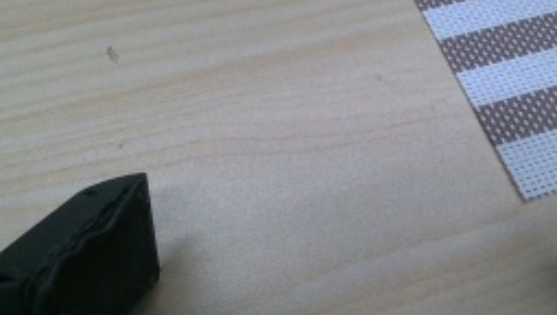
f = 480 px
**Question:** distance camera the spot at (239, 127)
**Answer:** 12 cm

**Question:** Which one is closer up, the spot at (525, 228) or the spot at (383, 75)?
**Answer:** The spot at (525, 228)

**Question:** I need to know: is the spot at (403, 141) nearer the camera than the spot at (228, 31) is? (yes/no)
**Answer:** Yes

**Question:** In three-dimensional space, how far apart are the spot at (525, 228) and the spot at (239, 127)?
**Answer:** 7 cm

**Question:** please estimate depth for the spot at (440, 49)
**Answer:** 12 cm

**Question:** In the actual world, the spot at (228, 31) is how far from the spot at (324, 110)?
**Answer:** 4 cm

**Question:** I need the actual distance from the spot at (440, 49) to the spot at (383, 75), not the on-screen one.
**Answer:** 2 cm

